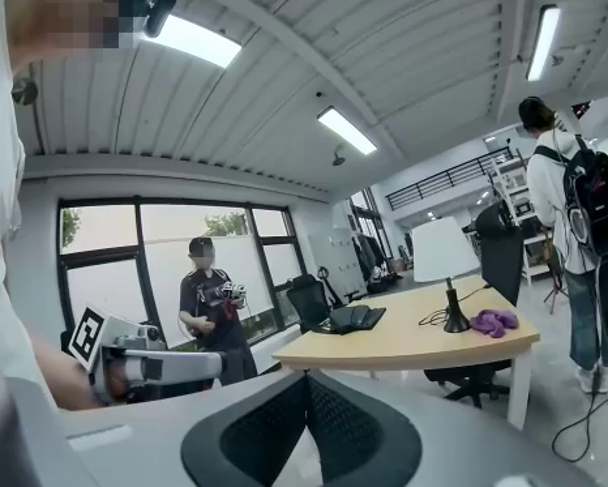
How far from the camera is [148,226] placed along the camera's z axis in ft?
6.709

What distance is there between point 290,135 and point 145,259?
7.562 feet

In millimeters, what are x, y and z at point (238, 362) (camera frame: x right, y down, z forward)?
(-514, 897, 1298)

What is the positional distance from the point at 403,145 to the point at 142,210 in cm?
414.8

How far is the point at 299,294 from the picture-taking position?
2389mm

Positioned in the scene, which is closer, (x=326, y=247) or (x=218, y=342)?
(x=218, y=342)

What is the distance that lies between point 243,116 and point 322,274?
2.158 m

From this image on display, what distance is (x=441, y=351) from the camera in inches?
16.59

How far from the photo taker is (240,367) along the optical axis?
1299 millimetres

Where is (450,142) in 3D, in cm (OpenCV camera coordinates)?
(263.2, -191.7, 297.7)

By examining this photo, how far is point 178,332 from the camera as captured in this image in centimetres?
186.1

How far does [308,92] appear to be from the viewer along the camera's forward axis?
6.097 ft

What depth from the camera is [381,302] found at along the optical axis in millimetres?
1248

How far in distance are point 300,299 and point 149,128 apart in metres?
2.533

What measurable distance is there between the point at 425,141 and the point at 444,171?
56.14 inches

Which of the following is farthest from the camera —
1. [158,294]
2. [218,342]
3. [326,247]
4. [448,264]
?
[326,247]

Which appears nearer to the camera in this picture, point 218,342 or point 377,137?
point 218,342

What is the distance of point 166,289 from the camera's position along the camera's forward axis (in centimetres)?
194.9

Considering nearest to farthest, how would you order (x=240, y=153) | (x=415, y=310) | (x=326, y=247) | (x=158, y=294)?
(x=415, y=310) → (x=158, y=294) → (x=240, y=153) → (x=326, y=247)

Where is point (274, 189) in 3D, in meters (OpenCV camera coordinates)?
(-0.504, -0.930, 3.389)

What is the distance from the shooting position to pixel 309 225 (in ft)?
12.916

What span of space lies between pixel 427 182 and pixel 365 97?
3251mm

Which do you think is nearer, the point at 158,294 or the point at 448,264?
the point at 448,264
